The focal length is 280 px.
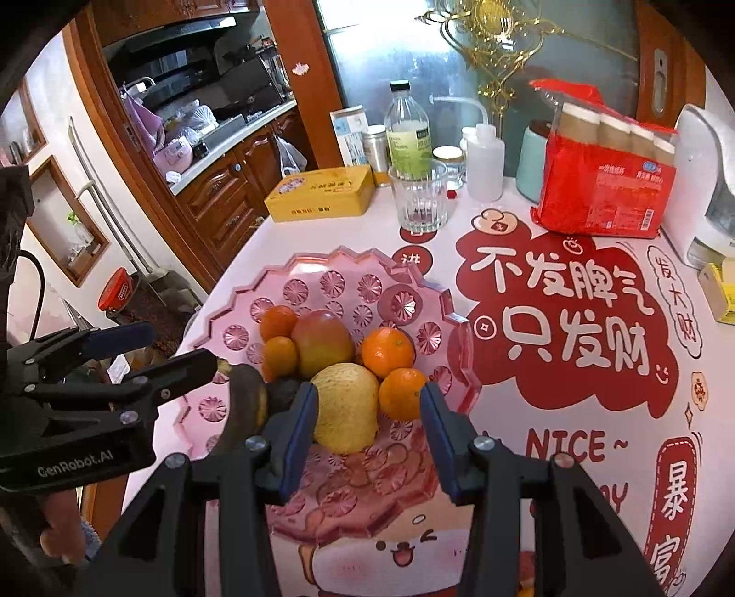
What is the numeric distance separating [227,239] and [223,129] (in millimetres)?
609

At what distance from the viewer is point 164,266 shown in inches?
42.40

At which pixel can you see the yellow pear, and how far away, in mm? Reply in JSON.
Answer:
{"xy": [347, 404], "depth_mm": 195}

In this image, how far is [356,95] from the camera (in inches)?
16.73

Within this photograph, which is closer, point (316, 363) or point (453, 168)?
point (316, 363)

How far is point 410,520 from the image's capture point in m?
0.190

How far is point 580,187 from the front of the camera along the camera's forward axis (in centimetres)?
27.0

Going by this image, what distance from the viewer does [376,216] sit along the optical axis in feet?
1.419

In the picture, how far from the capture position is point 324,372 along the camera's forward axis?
0.216m

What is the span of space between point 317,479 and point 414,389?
12.0 centimetres

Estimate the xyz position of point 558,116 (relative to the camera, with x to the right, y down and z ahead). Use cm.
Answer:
(23.7, -25.0, 22.2)

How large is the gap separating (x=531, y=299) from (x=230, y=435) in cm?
33.1

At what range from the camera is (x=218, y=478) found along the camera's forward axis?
0.207ft

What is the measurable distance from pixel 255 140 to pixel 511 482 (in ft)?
5.656

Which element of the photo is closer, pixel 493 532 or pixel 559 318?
pixel 493 532

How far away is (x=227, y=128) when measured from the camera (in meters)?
1.094

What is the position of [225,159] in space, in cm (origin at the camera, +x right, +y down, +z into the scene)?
(-70.9, -78.1, 110.6)

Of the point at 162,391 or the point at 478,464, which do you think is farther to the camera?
the point at 162,391
